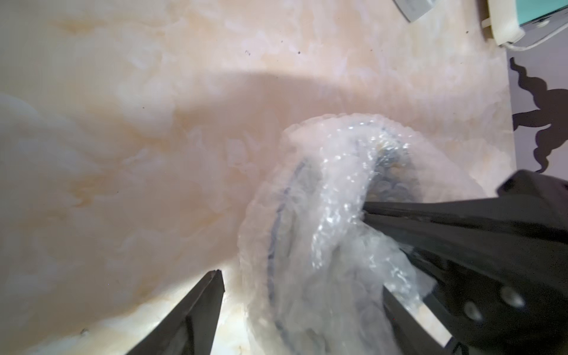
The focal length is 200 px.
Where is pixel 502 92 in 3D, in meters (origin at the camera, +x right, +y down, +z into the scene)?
(0.423, -0.148, 0.386)

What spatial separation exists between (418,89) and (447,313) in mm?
222

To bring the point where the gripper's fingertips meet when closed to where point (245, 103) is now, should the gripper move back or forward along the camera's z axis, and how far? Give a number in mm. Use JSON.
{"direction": "forward", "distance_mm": 35}

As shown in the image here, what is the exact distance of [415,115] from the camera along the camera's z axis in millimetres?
232

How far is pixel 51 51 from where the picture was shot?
0.087m

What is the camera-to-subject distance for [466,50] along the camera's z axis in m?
0.305

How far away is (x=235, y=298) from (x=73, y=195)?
98 mm

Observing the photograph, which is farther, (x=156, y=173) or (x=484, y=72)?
(x=484, y=72)

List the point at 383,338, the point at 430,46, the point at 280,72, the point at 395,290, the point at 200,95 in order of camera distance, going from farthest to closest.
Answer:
the point at 430,46 → the point at 280,72 → the point at 200,95 → the point at 395,290 → the point at 383,338

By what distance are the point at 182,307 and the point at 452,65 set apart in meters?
0.392

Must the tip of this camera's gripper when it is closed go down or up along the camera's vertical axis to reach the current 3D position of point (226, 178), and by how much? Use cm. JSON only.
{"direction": "up", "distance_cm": 4.8}

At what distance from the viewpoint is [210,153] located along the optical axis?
4.69 inches

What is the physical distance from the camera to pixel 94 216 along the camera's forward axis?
93mm

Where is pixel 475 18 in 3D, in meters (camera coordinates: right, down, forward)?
(0.310, -0.237, 0.323)

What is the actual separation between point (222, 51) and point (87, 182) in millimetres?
97

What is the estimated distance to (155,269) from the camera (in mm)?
105

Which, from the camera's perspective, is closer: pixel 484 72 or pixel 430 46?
pixel 430 46

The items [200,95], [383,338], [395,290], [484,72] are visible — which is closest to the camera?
[383,338]

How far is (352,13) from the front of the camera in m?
0.181

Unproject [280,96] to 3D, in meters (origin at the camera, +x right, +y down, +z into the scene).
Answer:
(-0.003, -0.051, 0.143)

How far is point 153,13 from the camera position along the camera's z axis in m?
0.106

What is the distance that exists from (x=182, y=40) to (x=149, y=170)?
70 mm

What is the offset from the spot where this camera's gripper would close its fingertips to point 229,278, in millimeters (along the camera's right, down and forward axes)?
(-35, 11, 29)

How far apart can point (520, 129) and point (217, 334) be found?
2.193 ft

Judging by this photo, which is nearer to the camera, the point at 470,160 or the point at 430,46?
the point at 430,46

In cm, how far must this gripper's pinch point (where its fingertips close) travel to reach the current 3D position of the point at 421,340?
5.5

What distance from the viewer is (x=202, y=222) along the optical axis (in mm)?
117
